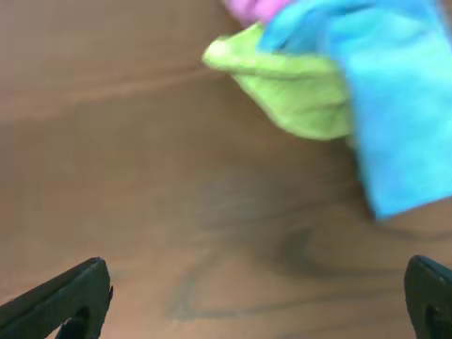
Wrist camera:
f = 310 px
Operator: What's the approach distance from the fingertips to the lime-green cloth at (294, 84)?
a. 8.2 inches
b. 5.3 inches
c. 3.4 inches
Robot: a
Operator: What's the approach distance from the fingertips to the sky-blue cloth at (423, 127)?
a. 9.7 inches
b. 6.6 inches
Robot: b
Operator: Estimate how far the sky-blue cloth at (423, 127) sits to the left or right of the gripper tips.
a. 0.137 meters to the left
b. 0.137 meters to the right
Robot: b
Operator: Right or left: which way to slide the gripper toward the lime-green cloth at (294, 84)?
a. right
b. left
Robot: a
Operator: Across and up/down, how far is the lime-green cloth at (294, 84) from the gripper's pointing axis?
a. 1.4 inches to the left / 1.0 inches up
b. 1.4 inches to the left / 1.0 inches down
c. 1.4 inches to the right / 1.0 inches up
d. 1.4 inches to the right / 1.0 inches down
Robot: c
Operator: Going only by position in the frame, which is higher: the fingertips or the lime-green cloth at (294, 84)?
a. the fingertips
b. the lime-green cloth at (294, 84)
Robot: b
